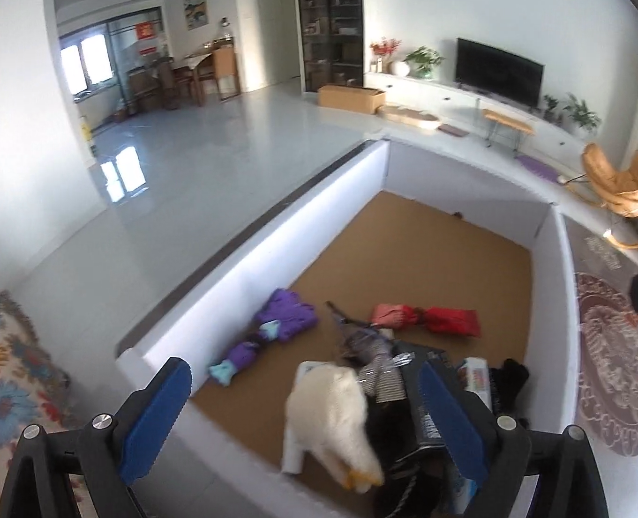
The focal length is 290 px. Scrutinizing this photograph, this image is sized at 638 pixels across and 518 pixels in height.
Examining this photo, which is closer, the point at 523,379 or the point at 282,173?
the point at 523,379

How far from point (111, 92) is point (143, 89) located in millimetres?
581

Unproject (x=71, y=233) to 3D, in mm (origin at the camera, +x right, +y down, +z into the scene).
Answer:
(-1609, -207, 1367)

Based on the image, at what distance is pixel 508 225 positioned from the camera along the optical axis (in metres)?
0.399

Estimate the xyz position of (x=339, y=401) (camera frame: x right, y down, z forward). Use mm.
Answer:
(15, 95, 177)

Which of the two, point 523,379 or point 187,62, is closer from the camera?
point 523,379

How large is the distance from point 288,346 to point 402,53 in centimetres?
324.8

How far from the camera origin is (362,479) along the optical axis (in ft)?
0.513

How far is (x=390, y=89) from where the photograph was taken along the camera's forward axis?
2595 millimetres

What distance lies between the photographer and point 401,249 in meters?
0.391

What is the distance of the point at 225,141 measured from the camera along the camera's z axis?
7.369 feet

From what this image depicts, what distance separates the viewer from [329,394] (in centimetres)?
18.0

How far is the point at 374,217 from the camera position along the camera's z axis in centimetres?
44.3

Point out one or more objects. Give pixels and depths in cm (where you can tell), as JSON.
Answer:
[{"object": "television", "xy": [500, 70], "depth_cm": 189.6}, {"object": "orange lounge chair", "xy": [622, 182]}, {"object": "low white cabinet", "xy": [459, 96], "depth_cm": 222.9}]

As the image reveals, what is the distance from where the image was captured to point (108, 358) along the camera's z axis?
83.2 centimetres

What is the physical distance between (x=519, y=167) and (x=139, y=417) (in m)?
2.655

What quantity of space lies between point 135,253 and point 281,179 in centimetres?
94.6
